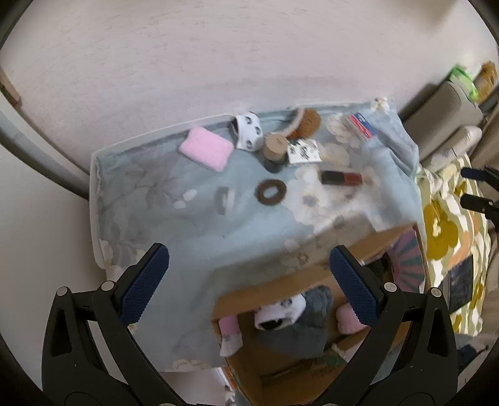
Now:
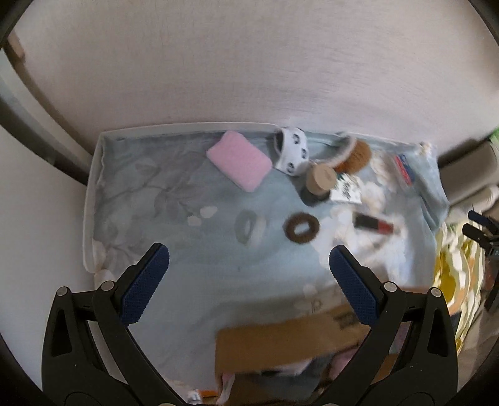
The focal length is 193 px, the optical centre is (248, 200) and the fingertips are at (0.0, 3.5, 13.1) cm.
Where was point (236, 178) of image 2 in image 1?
[207, 163]
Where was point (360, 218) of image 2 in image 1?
[326, 175]
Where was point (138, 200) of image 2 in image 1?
[132, 200]
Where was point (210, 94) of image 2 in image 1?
[171, 102]
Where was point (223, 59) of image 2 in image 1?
[174, 73]
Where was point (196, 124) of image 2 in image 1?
[166, 128]
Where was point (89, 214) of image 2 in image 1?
[94, 219]
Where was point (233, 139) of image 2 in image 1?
[198, 133]
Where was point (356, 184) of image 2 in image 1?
[313, 146]
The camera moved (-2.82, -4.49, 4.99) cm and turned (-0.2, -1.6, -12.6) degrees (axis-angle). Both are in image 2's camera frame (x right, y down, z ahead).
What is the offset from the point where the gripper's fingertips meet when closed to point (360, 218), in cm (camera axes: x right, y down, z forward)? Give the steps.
In image 1: (326, 175)
Lens distortion: too large to triangulate
Estimated depth ≈ 28.4 cm
Right of the camera ≈ 18.9 cm
Down from the camera ≈ 3.1 cm
From the fingertips = (right, down, depth) − fingertips = (18.9, 3.1, 28.4) − (0.0, 3.5, 13.1) = (18.9, -0.4, 15.3) cm
Is that point where the fingertips would close? no
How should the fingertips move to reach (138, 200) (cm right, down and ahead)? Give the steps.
In image 1: (132, 200)
Lens distortion: too large to triangulate
Estimated depth ≈ 24.6 cm
Right of the camera ≈ -15.8 cm
Down from the camera ≈ 0.1 cm
From the fingertips = (right, down, depth) − fingertips = (-15.8, 0.1, 24.6) − (0.0, 3.5, 13.1) = (-15.8, -3.4, 11.5) cm
Is that point where the fingertips would close? no
